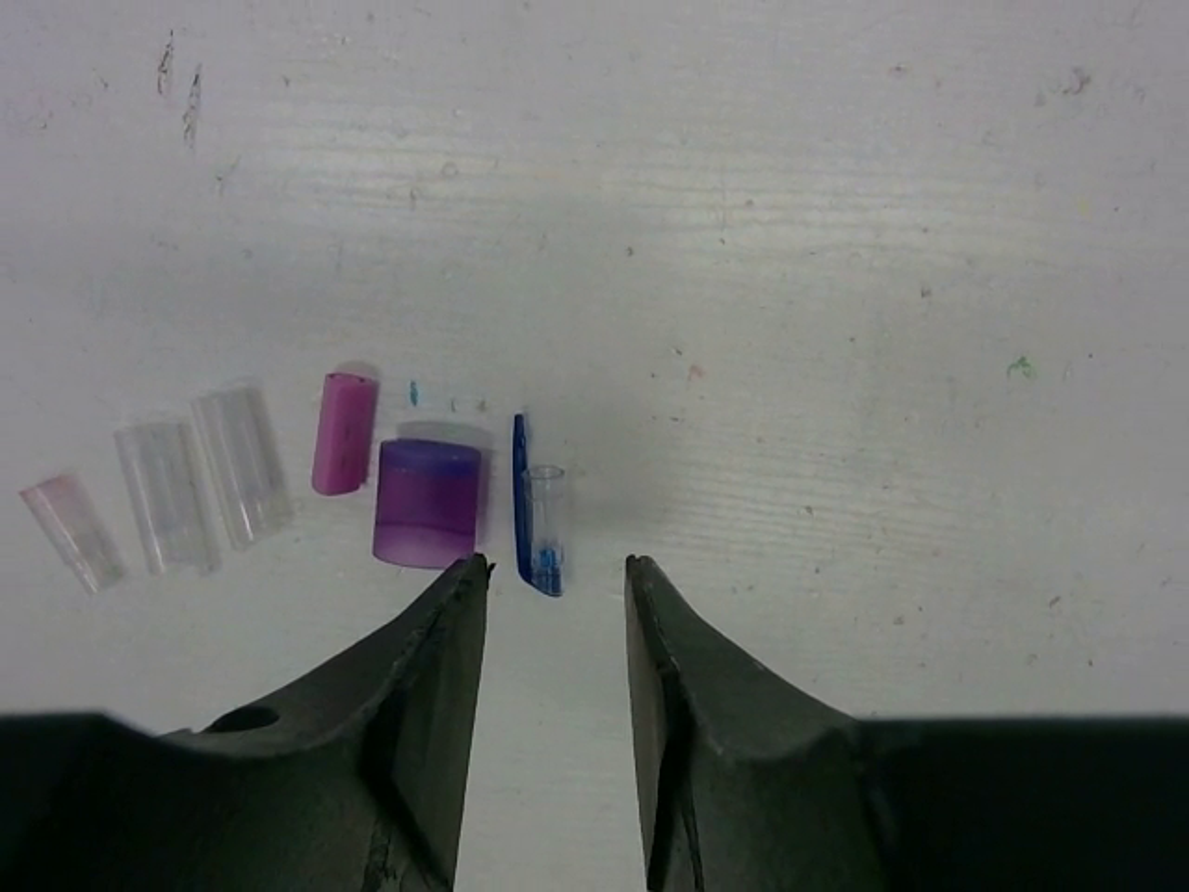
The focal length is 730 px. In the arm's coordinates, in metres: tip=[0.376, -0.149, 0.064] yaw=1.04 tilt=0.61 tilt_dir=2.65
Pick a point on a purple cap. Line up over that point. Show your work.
Purple cap: at (428, 502)
Where the gripper would land: (578, 498)
Error right in the image ≈ -0.038 m
Error up in the image ≈ 0.002 m
Image right, in the arm's axes = (cos(yaw), sin(yaw)) = (cos(1.04), sin(1.04)) = (0.506, 0.862)
Image up, in the arm's axes = (-sin(yaw), cos(yaw)) = (-0.862, 0.506)
Move = error right * image right + error up * image up = -0.038 * (0.506, 0.862) + 0.002 * (-0.862, 0.506) = (-0.021, -0.032) m
Goal = tip + move = (0.376, -0.149) + (-0.021, -0.032) = (0.355, -0.181) m
Distance to move = sqrt((-0.021)^2 + (-0.032)^2) = 0.038 m
Lined up before moving (within 0.02 m)? 0.038 >= 0.02, so no
